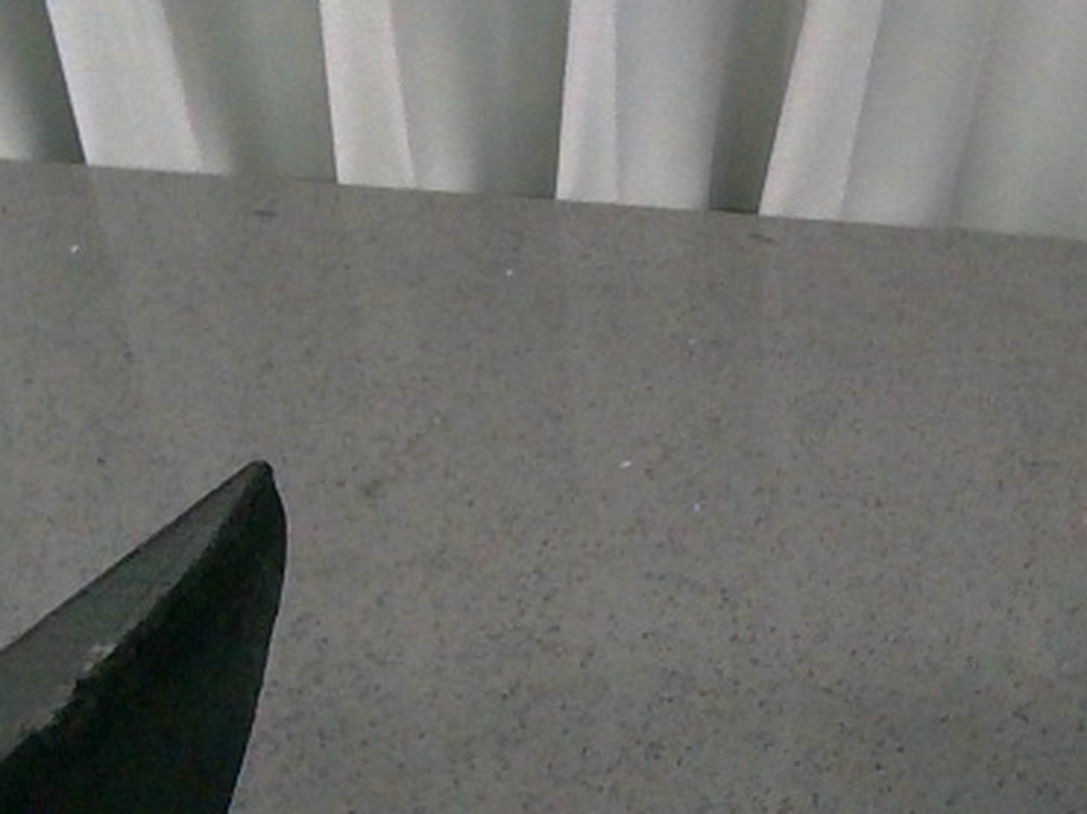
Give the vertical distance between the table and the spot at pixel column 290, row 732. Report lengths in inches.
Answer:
Around 0.0 inches.
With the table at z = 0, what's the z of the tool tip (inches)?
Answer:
Around 10.1 inches.
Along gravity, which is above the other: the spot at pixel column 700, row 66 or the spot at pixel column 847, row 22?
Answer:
The spot at pixel column 847, row 22.
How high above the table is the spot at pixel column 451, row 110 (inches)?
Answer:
Around 2.3 inches.
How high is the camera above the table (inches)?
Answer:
Around 12.9 inches.
